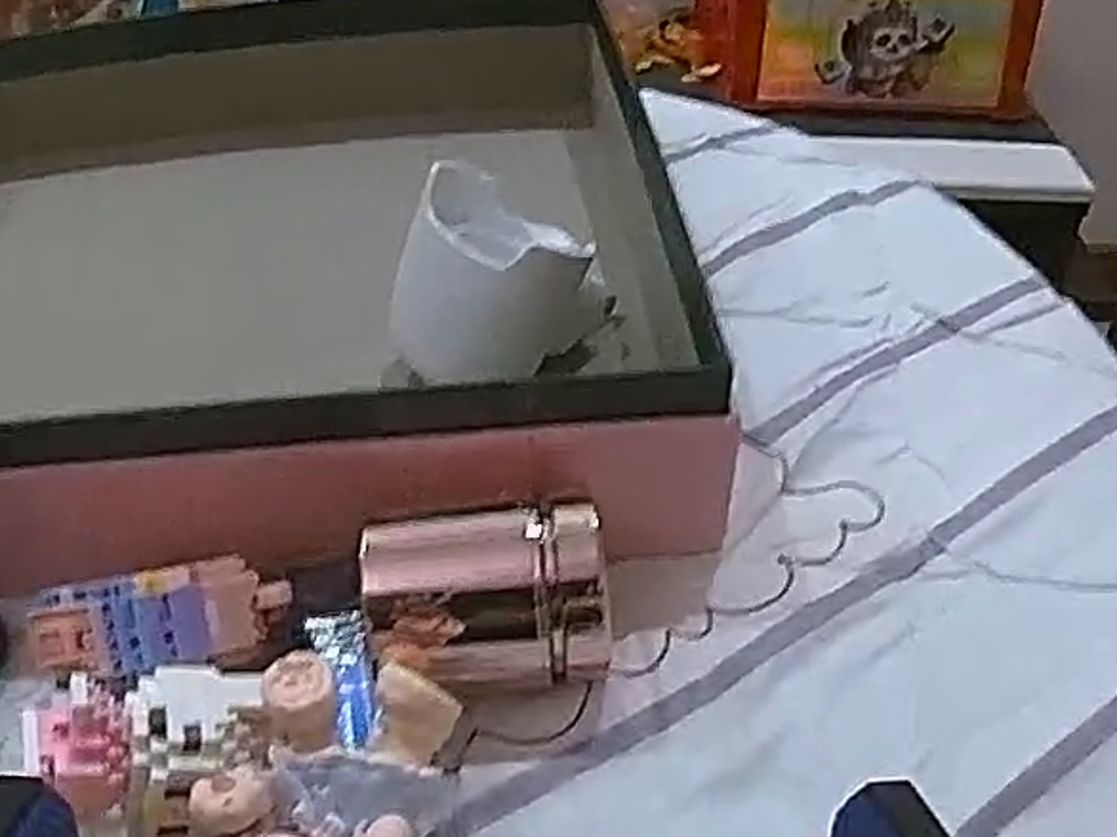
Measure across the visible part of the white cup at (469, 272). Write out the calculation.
Real span ≈ 5.4 cm
Opposite edges: (397, 272), (591, 272)
Span in pixels = 591 - 397 = 194 px
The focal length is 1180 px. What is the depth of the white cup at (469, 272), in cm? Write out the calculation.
Depth = focal length * real span / span in pixels = 1180 * 5.4 / 194 = 32.8 cm
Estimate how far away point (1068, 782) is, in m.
0.24
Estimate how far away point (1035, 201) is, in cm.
99.0
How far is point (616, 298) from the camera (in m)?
0.36
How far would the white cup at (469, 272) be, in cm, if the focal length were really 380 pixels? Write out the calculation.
Depth = focal length * real span / span in pixels = 380 * 5.4 / 194 = 10.6 cm
